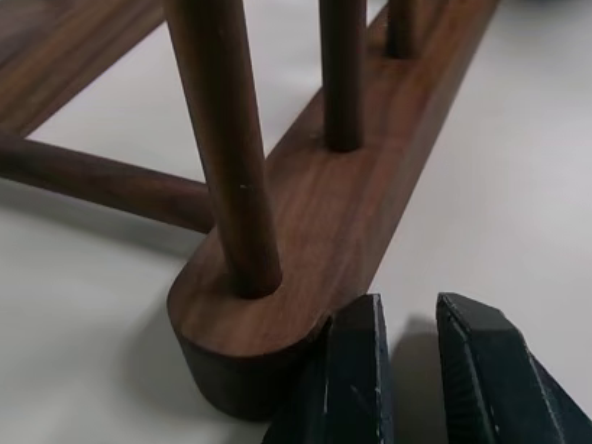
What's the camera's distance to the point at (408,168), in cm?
11.9
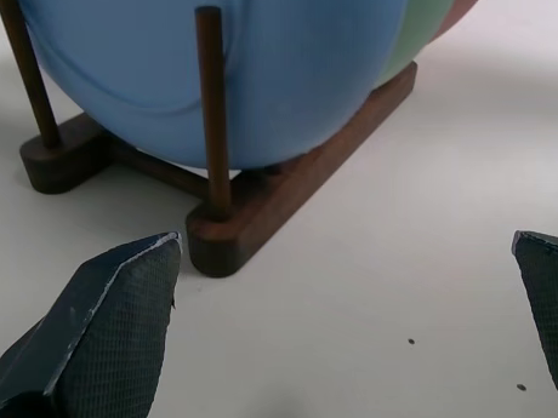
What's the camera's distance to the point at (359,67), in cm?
14.2
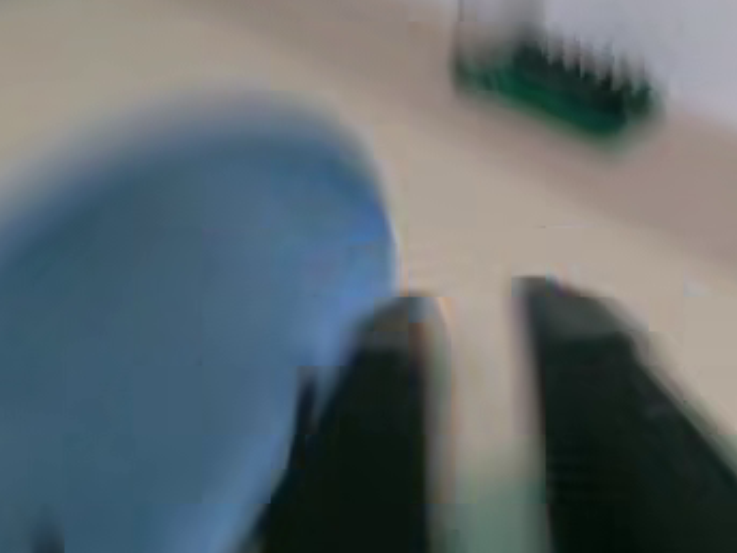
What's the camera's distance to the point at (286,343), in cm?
27.9
